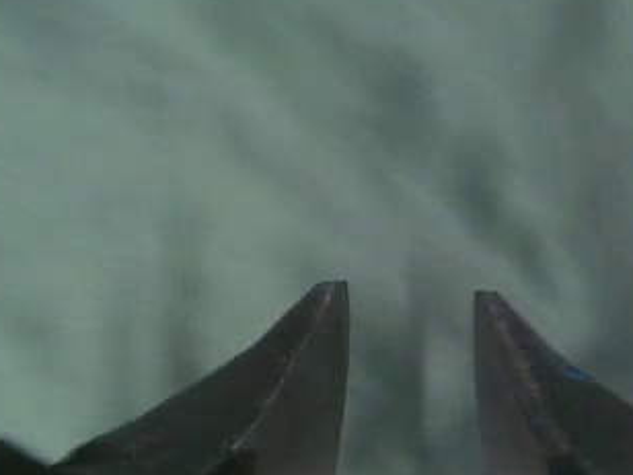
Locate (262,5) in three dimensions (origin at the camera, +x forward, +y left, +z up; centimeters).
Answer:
(17.0, 1.1, 4.9)

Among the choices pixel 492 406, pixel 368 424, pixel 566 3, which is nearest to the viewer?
pixel 492 406

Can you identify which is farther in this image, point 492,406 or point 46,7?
point 46,7

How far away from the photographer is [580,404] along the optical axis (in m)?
0.088

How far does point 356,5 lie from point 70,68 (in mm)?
62

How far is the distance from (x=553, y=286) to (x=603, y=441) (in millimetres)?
114

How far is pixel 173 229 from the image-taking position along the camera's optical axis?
18.6 centimetres

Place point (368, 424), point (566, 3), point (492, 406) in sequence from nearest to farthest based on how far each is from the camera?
1. point (492, 406)
2. point (566, 3)
3. point (368, 424)

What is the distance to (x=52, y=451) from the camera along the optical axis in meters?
0.205

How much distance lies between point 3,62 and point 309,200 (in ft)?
0.231

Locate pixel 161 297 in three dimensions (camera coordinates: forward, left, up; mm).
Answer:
(192, 35, -14)

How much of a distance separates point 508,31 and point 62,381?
131 millimetres

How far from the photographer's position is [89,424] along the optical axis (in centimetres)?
20.3

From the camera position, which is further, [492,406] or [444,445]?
[444,445]

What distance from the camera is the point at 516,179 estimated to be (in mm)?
179

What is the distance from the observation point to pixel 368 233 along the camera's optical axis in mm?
185

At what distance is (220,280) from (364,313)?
3.4 centimetres

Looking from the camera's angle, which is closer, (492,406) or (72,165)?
(492,406)

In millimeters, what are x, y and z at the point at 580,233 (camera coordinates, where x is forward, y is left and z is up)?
(182, -62, 1)

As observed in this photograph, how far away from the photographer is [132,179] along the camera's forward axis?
18.3 cm

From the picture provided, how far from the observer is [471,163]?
17.8 cm

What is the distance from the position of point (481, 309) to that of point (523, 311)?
0.210ft

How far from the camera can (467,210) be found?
181 mm
